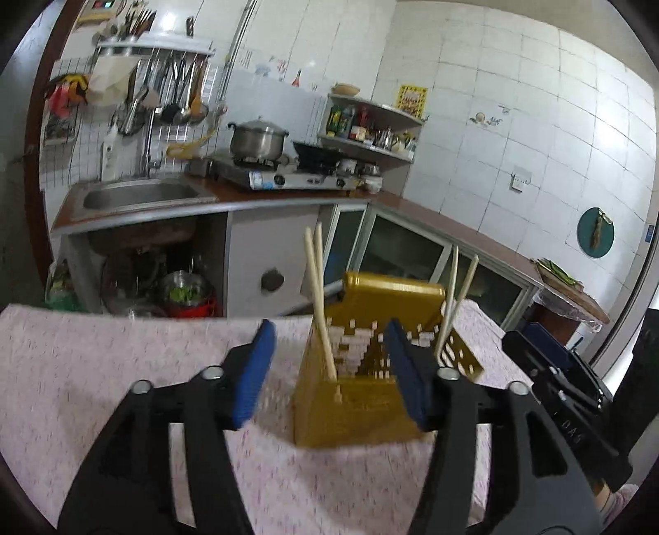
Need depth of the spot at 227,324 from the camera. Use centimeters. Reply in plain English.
The spot at 227,324 sits 33.9 centimeters from the camera.
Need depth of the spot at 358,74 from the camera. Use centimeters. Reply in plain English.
The spot at 358,74 sits 164.4 centimeters from the camera.
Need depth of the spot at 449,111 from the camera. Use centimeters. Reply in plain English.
The spot at 449,111 sits 151.6 centimeters from the camera.
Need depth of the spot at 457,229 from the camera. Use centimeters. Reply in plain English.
The spot at 457,229 sits 144.6 centimeters from the camera.
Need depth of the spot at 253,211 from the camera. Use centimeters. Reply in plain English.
The spot at 253,211 sits 95.8 centimeters from the camera.
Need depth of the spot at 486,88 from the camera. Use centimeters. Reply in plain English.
The spot at 486,88 sits 126.8 centimeters from the camera.
